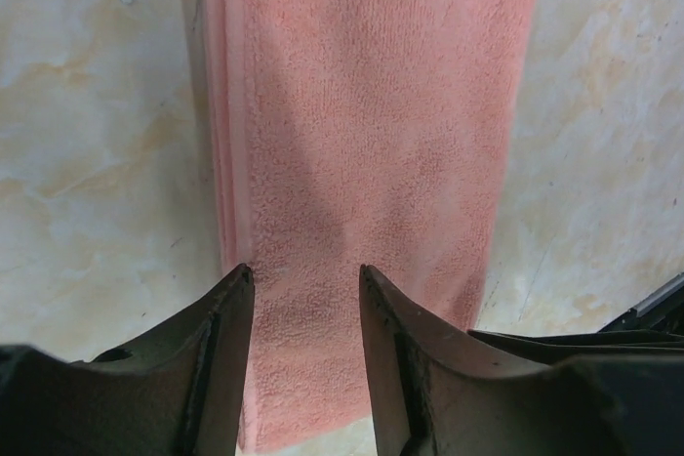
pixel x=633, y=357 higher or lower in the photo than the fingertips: lower
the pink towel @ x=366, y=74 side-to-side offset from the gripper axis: 2.2 cm to the right
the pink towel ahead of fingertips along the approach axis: 5.9 cm
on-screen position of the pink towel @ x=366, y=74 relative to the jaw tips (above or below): above
